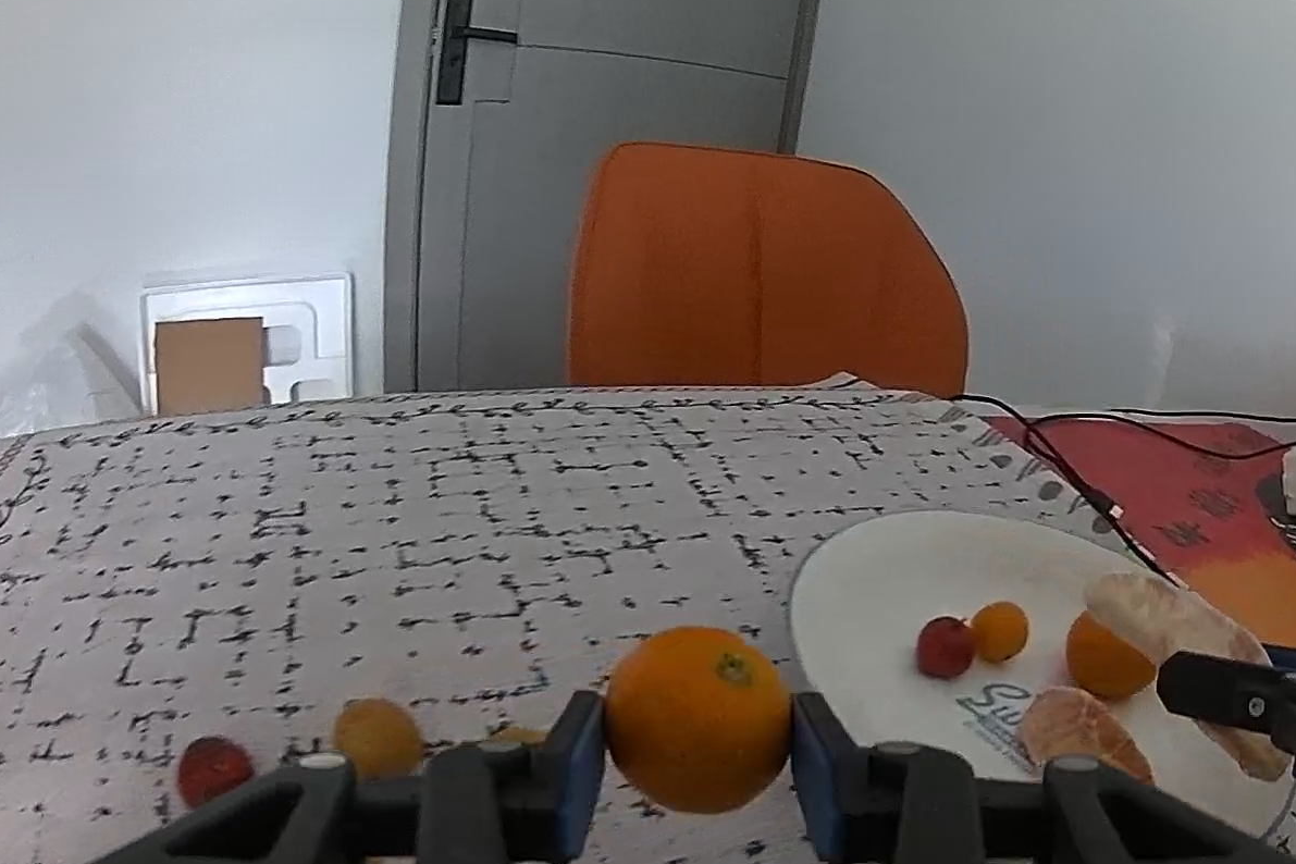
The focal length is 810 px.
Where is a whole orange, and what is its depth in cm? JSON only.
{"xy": [699, 718], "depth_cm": 13.5}
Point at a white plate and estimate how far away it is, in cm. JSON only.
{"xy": [928, 577], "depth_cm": 34.0}
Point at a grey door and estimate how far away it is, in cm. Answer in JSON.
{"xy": [625, 11], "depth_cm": 143.2}
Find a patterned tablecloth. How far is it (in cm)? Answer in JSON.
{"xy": [274, 533], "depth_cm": 33.2}
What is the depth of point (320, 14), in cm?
120.8
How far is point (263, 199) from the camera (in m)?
1.349
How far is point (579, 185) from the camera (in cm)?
159.0
